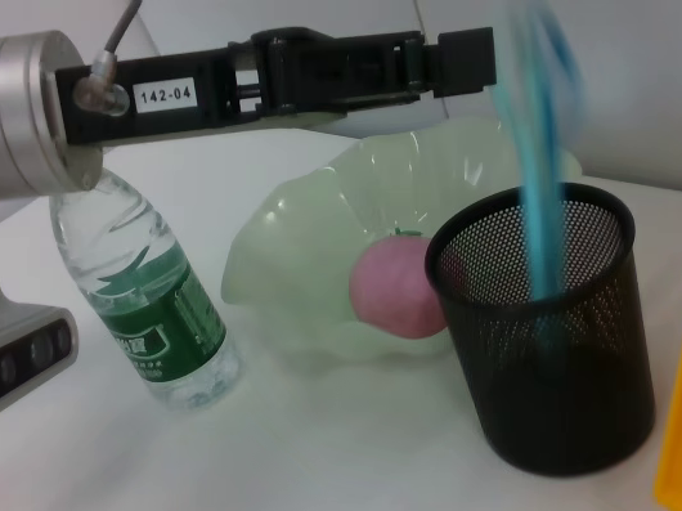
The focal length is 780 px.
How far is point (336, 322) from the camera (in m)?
0.484
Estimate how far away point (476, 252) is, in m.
0.356
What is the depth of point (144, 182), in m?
0.779
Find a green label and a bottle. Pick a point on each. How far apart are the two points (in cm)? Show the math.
Green label: pixel (169, 337), depth ≈ 43.6 cm
Bottle: pixel (124, 256), depth ≈ 41.1 cm
Gap in the image plane ≈ 4.7 cm
Depth gap = 43.6 − 41.1 = 2.5 cm
Total distance = √(gap in the image plane² + depth gap²) = √(4.7² + 2.5²) = 5.3 cm
